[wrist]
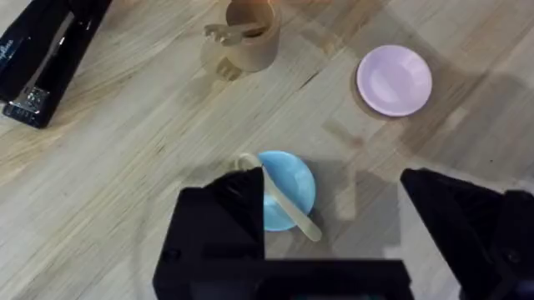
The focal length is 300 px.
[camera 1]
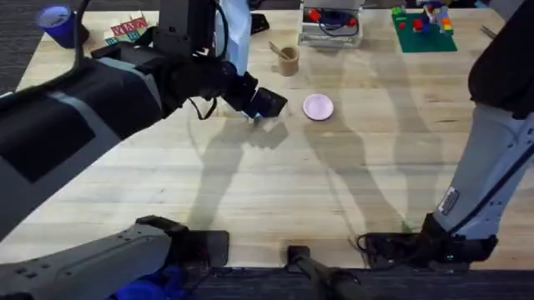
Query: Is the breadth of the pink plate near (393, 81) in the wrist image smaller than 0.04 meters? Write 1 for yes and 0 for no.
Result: 0
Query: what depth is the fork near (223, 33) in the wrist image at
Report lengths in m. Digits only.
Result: 0.277
